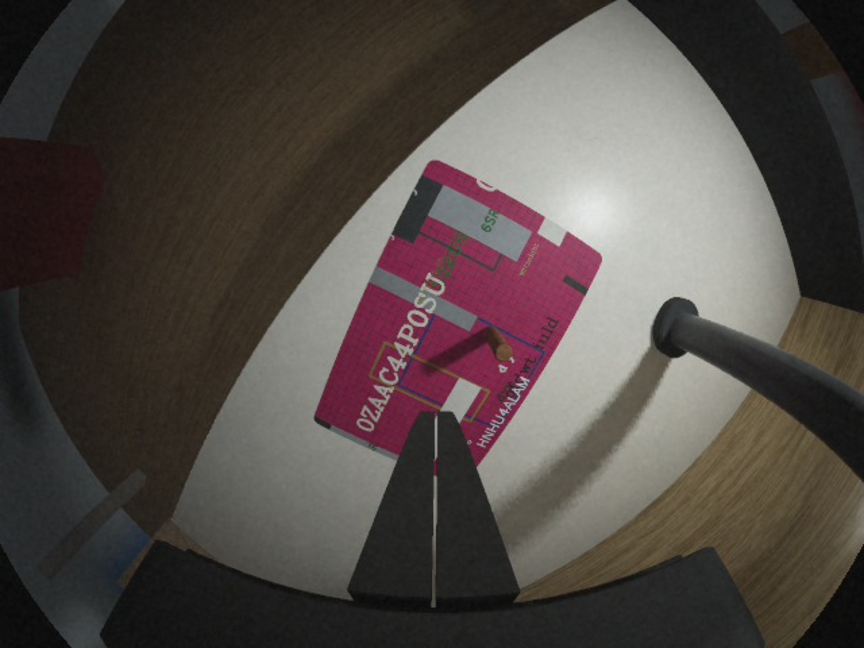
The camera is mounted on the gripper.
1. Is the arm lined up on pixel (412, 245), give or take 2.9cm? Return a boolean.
False
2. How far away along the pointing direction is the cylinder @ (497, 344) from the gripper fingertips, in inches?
About 6.2in.
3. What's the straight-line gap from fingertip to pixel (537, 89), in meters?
About 0.396m.
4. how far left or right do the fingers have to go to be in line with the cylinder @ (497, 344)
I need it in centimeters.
Right 5.9cm.
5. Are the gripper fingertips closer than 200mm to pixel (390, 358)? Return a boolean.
False
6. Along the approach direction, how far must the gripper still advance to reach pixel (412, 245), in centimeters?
About 24.0cm.
